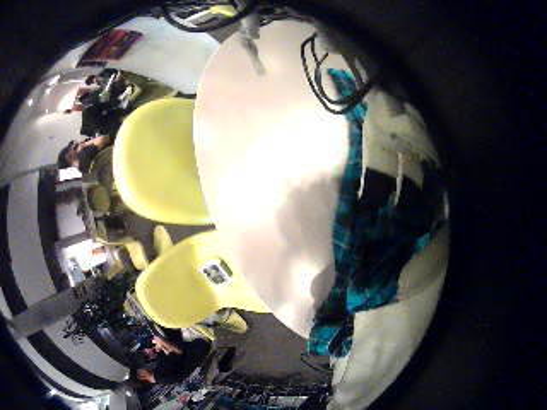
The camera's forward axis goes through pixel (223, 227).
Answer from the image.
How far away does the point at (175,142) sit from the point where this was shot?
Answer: 327 mm
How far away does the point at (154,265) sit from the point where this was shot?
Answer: 531 mm
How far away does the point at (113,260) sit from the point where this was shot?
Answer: 3421 mm
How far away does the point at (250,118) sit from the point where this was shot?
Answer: 151 mm
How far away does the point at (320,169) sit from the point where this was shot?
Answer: 127 mm
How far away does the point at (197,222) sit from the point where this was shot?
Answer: 382 mm
